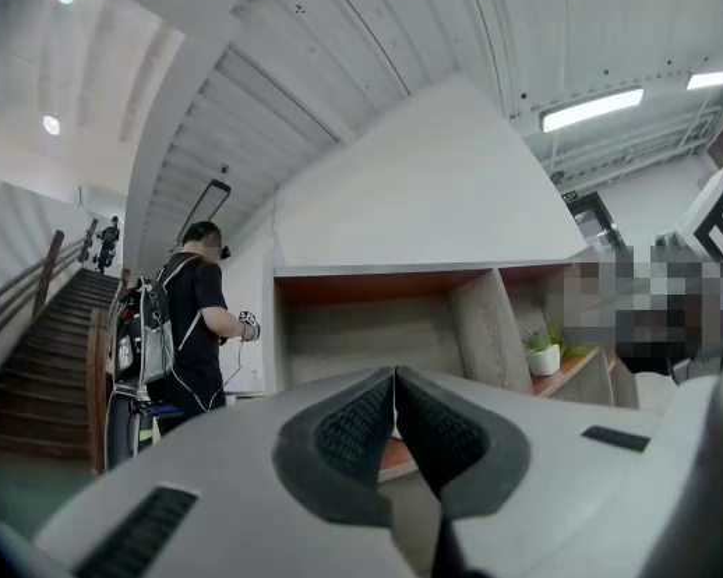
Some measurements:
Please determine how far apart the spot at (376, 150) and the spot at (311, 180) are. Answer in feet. 2.1 feet
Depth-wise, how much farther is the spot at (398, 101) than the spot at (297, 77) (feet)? 1.1 feet
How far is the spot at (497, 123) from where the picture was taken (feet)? 2.5 feet
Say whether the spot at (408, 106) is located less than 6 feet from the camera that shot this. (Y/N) Y
